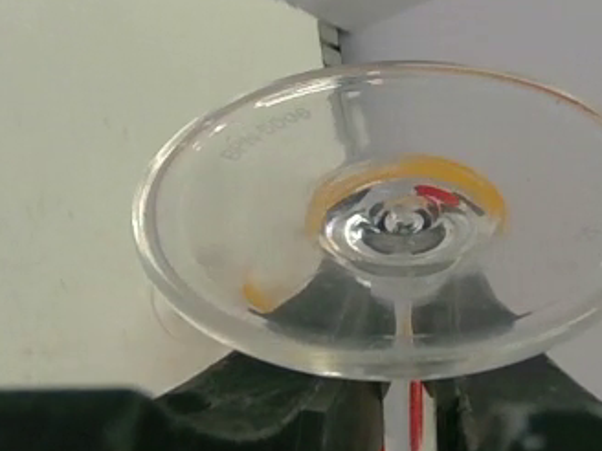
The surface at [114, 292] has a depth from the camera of 0.584m.
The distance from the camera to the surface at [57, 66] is 0.591m.
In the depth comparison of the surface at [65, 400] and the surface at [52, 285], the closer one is the surface at [65, 400].
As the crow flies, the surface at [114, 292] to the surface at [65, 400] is 0.560m.
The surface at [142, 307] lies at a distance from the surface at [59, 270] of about 0.069m.
